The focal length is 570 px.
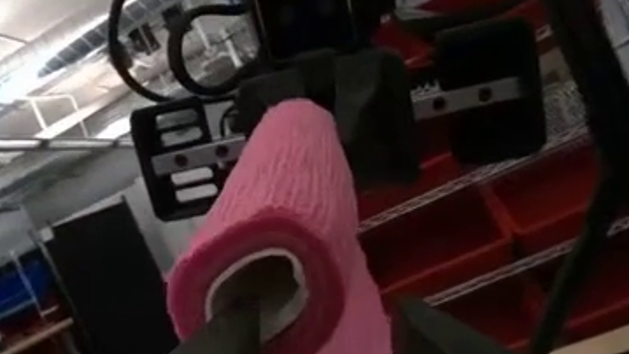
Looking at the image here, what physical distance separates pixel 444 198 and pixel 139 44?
128.83 inches

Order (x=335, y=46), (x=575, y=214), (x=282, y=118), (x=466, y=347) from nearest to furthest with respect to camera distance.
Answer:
1. (x=466, y=347)
2. (x=282, y=118)
3. (x=335, y=46)
4. (x=575, y=214)

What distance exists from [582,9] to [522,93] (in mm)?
379

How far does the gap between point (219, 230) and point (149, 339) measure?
504.4 centimetres

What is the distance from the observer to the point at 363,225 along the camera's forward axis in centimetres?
202.5

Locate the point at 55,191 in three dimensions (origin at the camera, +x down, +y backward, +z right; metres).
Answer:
(0.145, -5.404, -2.541)

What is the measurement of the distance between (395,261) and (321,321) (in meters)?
1.989

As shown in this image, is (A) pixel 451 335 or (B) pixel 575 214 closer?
(A) pixel 451 335

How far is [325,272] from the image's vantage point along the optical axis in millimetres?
102

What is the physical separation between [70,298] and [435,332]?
4968 millimetres

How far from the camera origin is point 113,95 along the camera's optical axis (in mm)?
5144

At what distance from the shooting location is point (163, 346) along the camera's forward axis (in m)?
4.792

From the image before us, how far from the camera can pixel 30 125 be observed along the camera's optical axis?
477.7cm

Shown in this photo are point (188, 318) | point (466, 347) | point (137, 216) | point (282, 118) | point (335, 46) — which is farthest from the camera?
point (137, 216)

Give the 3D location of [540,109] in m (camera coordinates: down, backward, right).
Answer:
(-0.029, -0.259, 0.099)

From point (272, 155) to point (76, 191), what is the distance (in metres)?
5.777

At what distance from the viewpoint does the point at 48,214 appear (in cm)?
534.0

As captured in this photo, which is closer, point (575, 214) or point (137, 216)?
point (575, 214)

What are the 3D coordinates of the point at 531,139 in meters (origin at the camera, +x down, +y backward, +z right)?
(-0.016, -0.264, 0.098)

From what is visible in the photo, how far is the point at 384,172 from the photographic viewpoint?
0.236 m

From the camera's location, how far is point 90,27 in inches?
161.07

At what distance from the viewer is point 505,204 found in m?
2.032
